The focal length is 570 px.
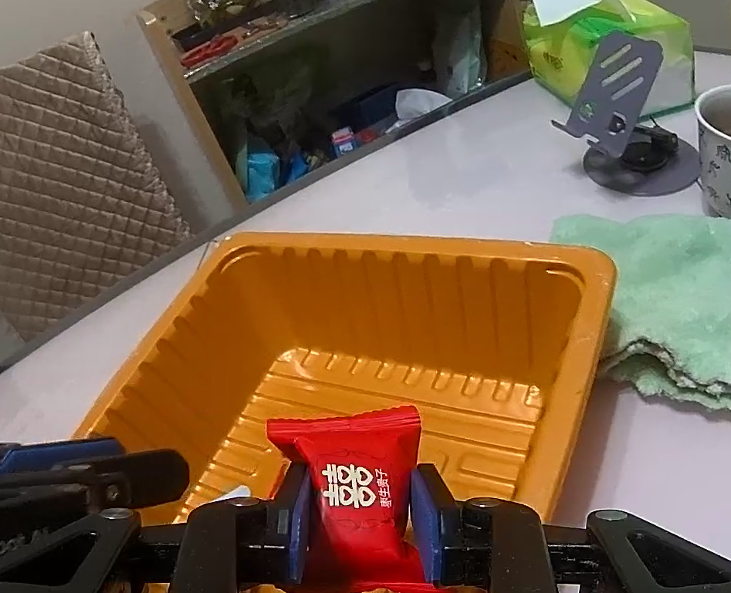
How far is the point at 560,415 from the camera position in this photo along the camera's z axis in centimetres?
17.7

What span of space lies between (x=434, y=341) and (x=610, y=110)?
0.646 feet

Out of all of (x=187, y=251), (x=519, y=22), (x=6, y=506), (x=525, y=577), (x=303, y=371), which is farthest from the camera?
(x=519, y=22)

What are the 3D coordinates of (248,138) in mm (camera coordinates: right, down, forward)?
(-232, -317, 1107)

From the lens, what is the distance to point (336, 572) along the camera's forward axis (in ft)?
0.40

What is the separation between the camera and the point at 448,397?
279 millimetres

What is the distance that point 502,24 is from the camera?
97.6 centimetres

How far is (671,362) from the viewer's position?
0.22 m

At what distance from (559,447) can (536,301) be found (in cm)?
8.9

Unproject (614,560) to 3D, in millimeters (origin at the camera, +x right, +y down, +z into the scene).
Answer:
(36, 37, 71)

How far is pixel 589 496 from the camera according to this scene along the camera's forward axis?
218mm

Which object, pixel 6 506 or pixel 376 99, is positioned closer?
pixel 6 506

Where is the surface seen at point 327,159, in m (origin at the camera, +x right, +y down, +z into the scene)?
(-0.067, -0.246, 1.013)

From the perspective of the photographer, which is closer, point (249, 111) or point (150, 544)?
point (150, 544)

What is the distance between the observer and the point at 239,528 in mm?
88

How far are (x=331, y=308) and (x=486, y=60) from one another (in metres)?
0.93

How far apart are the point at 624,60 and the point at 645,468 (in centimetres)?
25.5

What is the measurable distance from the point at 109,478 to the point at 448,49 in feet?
3.66

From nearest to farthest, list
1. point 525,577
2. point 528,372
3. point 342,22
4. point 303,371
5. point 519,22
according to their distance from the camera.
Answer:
point 525,577
point 528,372
point 303,371
point 519,22
point 342,22

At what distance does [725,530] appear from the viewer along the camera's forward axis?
0.604ft

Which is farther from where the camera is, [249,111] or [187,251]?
[249,111]

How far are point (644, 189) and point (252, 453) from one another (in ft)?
0.98

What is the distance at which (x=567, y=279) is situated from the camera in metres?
0.23
